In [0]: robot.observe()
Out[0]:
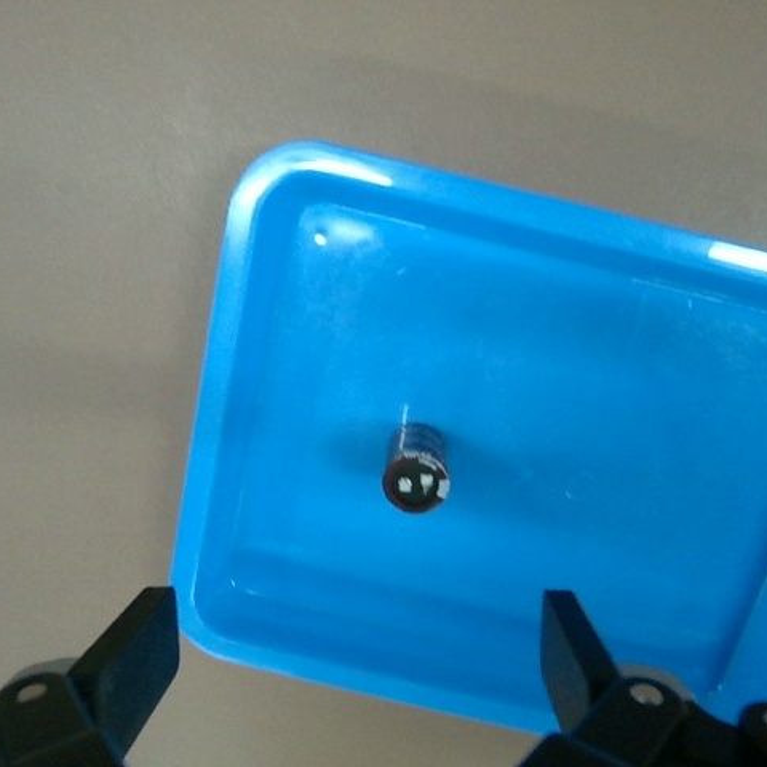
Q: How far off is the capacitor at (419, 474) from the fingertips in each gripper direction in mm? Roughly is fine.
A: 20 mm to the right, then 15 mm up, then 114 mm forward
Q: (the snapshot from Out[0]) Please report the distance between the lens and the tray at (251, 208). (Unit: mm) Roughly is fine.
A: 269 mm
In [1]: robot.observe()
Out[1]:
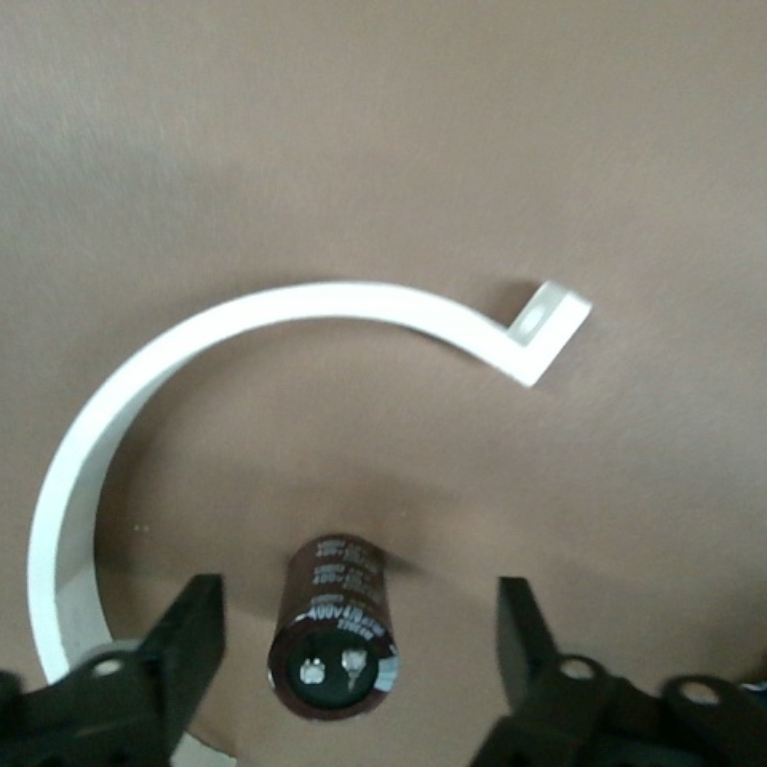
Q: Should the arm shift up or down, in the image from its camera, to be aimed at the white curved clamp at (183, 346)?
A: up
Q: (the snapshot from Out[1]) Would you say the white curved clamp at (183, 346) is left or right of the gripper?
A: left
